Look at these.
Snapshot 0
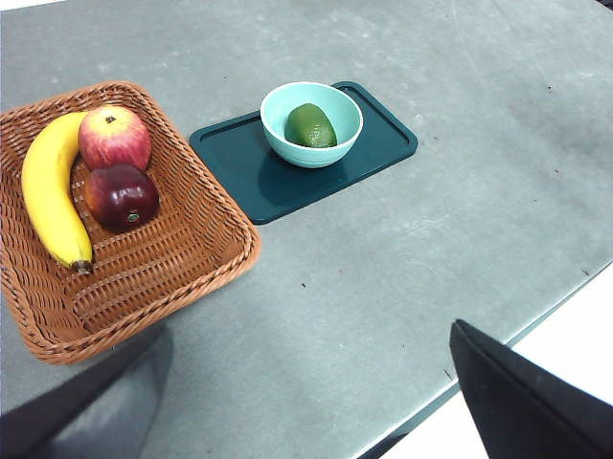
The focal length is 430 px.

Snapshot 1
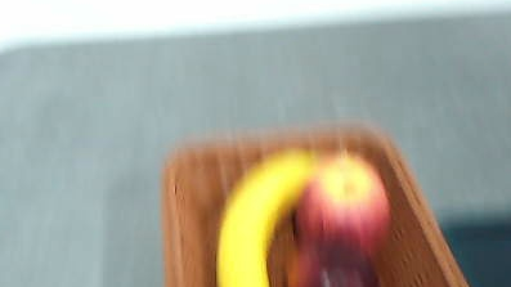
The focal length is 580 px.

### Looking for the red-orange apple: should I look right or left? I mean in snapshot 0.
Left

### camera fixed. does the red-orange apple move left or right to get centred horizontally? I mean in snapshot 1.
Left

